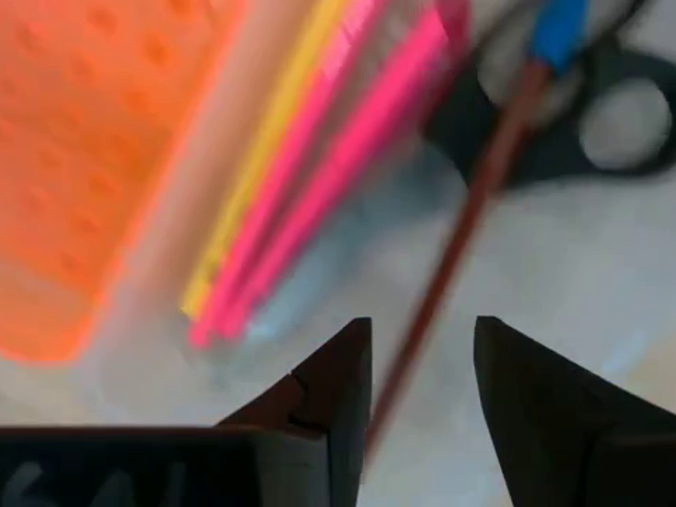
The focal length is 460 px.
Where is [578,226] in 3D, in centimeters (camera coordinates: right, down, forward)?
(7.3, -0.8, 13.1)

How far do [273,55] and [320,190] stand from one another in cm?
4.2

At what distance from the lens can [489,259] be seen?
13.9 cm

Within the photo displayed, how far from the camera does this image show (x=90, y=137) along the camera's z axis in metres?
0.146

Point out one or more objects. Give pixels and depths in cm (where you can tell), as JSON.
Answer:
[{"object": "yellow pencil", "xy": [271, 155], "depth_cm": 12.8}, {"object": "brown pencil", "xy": [468, 224]}]

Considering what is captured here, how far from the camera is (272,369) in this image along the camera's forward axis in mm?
165

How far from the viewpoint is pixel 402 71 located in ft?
0.354

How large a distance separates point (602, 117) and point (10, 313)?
207mm

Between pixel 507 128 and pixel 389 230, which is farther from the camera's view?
pixel 389 230

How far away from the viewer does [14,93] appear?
0.480 feet

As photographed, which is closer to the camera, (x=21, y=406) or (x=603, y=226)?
(x=603, y=226)

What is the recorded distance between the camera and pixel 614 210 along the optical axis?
0.420ft

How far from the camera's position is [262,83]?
0.134 meters

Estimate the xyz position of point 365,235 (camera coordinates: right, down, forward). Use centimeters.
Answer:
(0.9, -0.5, 14.2)

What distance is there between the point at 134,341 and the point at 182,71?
98 millimetres

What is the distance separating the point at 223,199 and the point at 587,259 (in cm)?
11.5

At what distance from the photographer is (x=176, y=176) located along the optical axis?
0.480ft

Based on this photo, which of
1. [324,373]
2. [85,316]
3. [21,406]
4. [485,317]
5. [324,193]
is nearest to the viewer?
[324,373]
